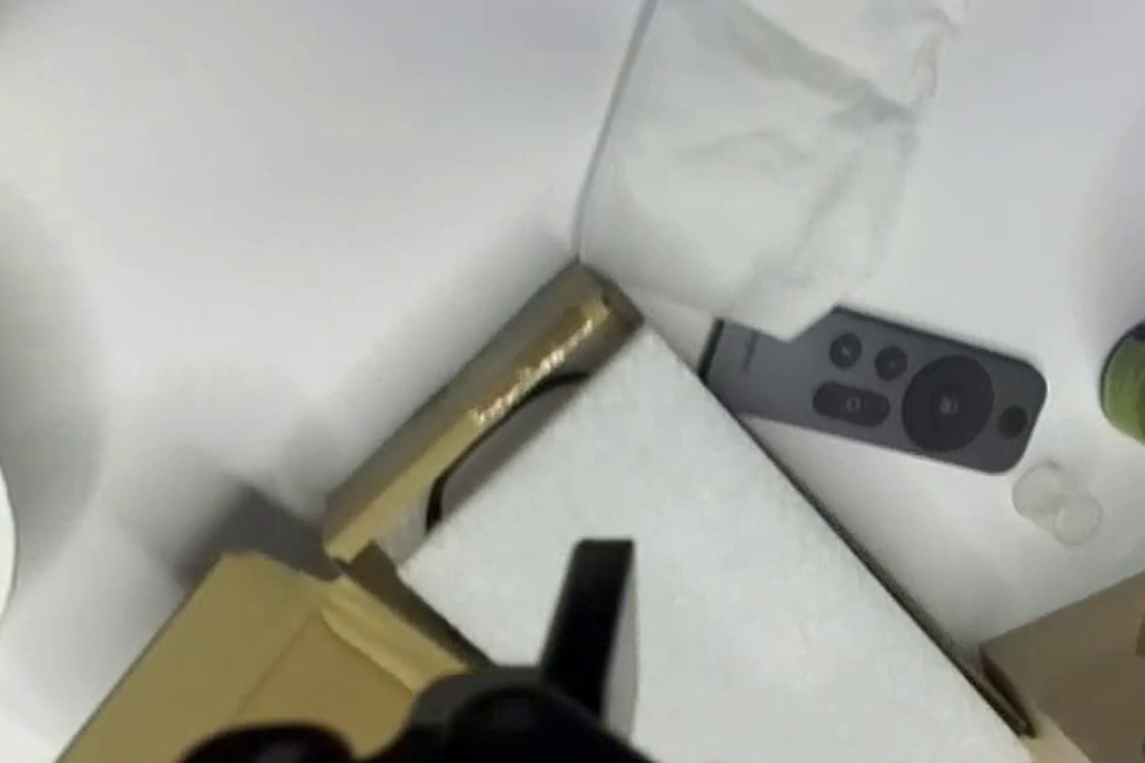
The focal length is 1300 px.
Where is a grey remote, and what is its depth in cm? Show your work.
Location: (876, 383)
Endpoints: (859, 440), (887, 323)
Apparent span = √((887 - 859)² + (440 - 323)²) = 120 px
Real span ≈ 4.6 cm
Distance from the camera = focal length · real span / apparent span = 1300 · 4.6 / 120 = 49.8 cm
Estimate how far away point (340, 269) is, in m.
0.43
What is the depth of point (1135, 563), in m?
0.57
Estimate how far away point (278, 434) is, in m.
0.44
